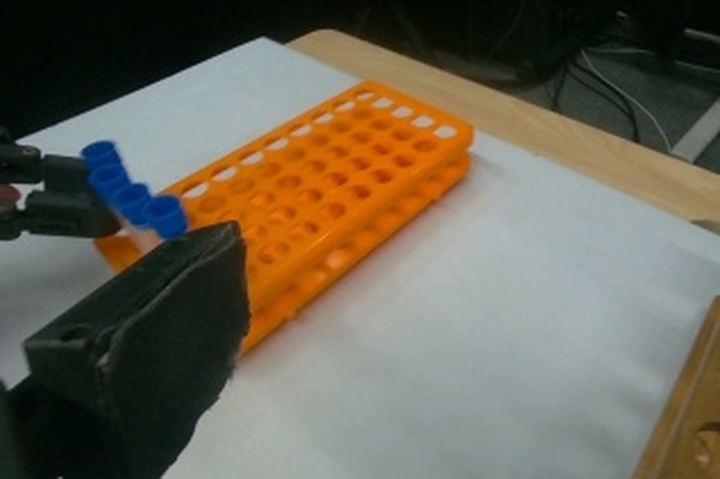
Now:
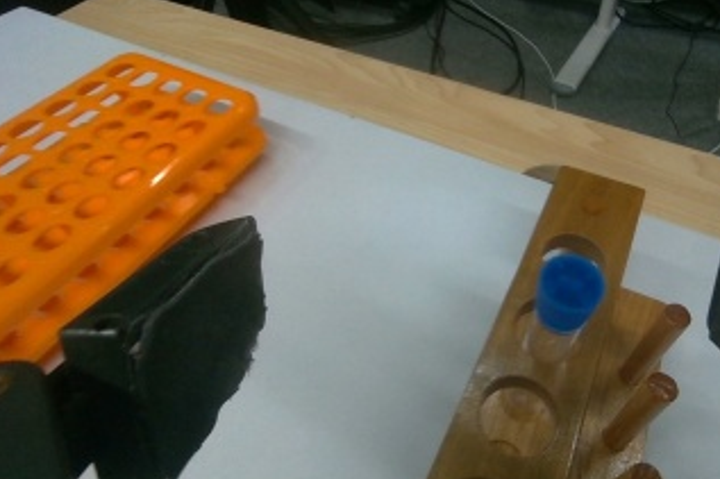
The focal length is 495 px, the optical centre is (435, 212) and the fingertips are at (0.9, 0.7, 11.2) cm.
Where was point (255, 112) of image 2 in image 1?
[471, 140]
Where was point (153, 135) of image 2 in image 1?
[392, 148]
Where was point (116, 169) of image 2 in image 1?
[368, 170]
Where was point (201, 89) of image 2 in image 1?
[427, 116]
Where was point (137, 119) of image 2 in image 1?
[378, 134]
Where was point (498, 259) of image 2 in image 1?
[676, 293]
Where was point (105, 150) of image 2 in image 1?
[356, 155]
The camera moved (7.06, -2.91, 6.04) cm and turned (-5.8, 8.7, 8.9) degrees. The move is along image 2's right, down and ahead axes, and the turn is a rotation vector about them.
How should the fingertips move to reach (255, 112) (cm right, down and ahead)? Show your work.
Same point in image 1: (471, 140)
Lens distortion: small
Without the rotation = (471, 140) rotated by (5.8, -8.7, -8.9) degrees = (380, 89)
Disparity in x = 380 - 255 = 125 px
Pixels from centre = 380 - 435 = -55 px
Depth = (focal length · move right - pixels from centre · move ahead) / disparity = (495 · 7.06 - (-55) · 6.04) / 125 = (3494.7 - (-332.2)) / 125 = 3826.9 / 125 = 30.6 cm
Right of the camera = (x - centre x) · depth / focal length = (255 - 435) · 30.6 / 495 = -11.1 cm
Down from the camera = (y - centre y) · depth / focal length = (112 - 212) · 30.6 / 495 = -6.2 cm
From the fingertips = (right, down, depth) - fingertips = (-11.1, -6.2, 30.6) - (0.9, 0.7, 11.2) = (-12.0, -6.9, 19.4) cm
If I closed now, would that point be between the fingertips? no
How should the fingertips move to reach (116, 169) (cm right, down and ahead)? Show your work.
Same point in image 1: (368, 170)
Lens distortion: small
Without the rotation = (368, 170) rotated by (5.8, -8.7, -8.9) degrees = (278, 134)
Disparity in x = 278 - 116 = 162 px
Pixels from centre = 278 - 435 = -157 px
Depth = (focal length · move right - pixels from centre · move ahead) / disparity = (495 · 7.06 - (-157) · 6.04) / 162 = (3494.7 - (-948.28)) / 162 = 4442.98 / 162 = 27.4 cm
Right of the camera = (x - centre x) · depth / focal length = (116 - 435) · 27.4 / 495 = -17.7 cm
Down from the camera = (y - centre y) · depth / focal length = (169 - 212) · 27.4 / 495 = -2.4 cm
From the fingertips = (right, down, depth) - fingertips = (-17.7, -2.4, 27.4) - (0.9, 0.7, 11.2) = (-18.6, -3.1, 16.2) cm
If I closed now, would that point be between the fingertips? no
